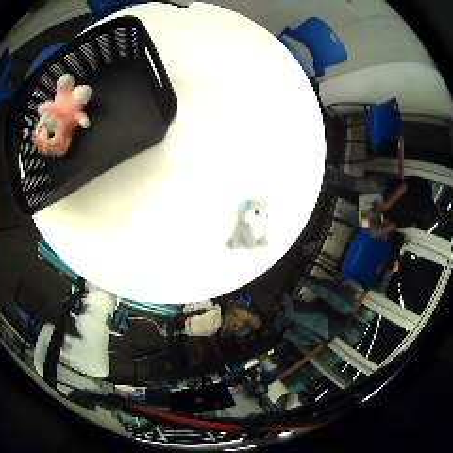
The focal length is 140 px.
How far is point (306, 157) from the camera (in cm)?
45.0
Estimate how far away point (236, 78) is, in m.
0.332
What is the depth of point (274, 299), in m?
1.653
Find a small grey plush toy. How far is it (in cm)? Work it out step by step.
Position in the image: (251, 219)
Opposite edges: (247, 201), (247, 248)
Apparent size = 248 − 201 = 47 px
True size ≈ 12.0 cm
Depth = focal length × true size ÷ apparent size = 140 × 12.0 ÷ 47 = 35.7 cm
